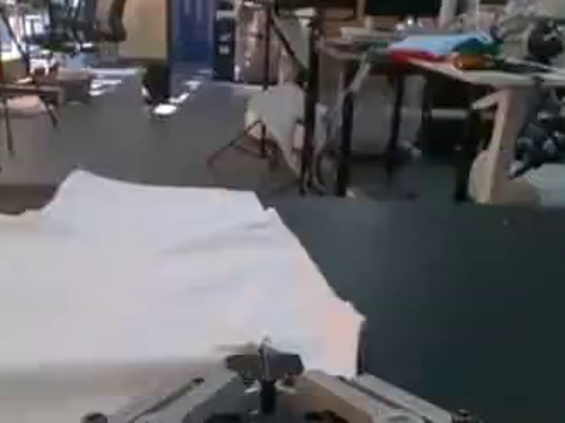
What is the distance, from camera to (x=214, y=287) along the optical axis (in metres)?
0.376

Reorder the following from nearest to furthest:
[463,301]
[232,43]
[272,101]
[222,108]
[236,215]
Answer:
[463,301] < [236,215] < [272,101] < [222,108] < [232,43]

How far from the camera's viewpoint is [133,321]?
1.092 feet

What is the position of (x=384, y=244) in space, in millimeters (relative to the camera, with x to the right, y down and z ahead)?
(82, 27, 465)

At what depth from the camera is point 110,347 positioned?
1.007 ft

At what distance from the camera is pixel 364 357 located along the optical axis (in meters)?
0.318

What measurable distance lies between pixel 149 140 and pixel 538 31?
2.596m

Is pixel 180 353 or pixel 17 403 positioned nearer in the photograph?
pixel 17 403

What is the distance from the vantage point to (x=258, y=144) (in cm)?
374.0

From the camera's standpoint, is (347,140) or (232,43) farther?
(232,43)

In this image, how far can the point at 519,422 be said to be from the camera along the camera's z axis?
27.7 cm

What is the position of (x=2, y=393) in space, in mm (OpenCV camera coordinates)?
(-139, 90, 265)

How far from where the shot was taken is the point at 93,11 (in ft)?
20.914

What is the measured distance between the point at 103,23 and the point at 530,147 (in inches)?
226.84

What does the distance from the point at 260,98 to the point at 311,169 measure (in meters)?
1.064

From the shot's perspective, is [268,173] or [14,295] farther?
[268,173]

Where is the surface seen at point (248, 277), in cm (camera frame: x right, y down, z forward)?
(-2.5, 4.6, 39.2)

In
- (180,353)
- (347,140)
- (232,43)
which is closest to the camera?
(180,353)

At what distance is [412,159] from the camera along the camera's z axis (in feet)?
12.404

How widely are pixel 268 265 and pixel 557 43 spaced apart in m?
2.425

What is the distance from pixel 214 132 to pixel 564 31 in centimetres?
262.1

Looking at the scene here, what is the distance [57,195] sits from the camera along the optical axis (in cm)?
52.7

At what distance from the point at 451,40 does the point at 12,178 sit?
2510 mm
